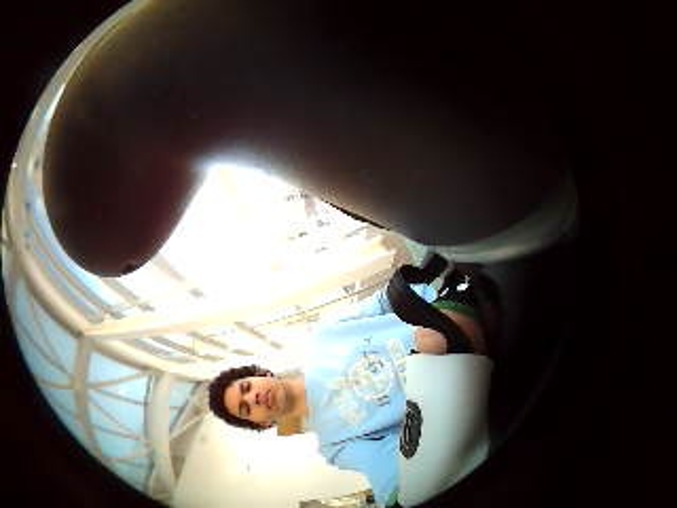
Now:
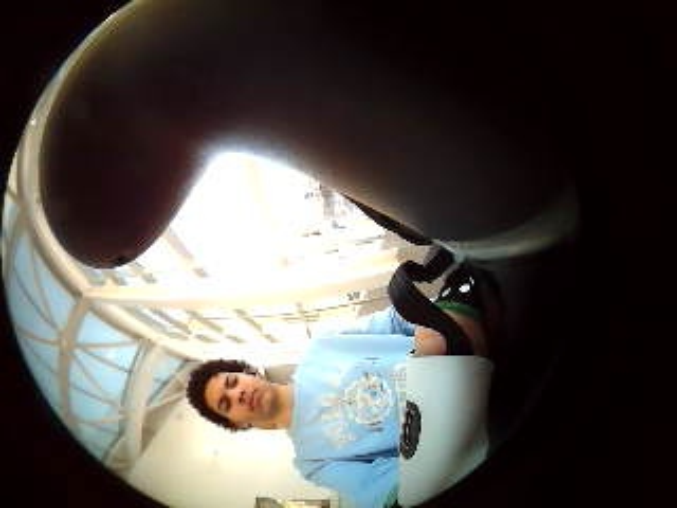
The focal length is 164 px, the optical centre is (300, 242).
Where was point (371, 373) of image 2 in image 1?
[369, 352]
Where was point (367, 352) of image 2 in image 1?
[364, 334]
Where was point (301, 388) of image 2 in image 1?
[311, 378]
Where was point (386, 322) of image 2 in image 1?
[376, 305]
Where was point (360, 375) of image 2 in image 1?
[361, 355]
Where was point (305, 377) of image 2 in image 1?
[313, 368]
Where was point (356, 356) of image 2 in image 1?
[355, 339]
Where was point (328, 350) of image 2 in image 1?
[330, 339]
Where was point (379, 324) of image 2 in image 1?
[371, 308]
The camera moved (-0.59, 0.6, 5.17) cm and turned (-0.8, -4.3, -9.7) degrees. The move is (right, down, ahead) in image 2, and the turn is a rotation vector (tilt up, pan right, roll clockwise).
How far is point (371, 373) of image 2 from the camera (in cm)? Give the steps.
In image 1: (369, 352)
Lens distortion: too large to triangulate
Depth ≈ 31.3 cm
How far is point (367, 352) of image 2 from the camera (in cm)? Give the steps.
In image 1: (364, 334)
Lens distortion: too large to triangulate
Depth ≈ 37.1 cm
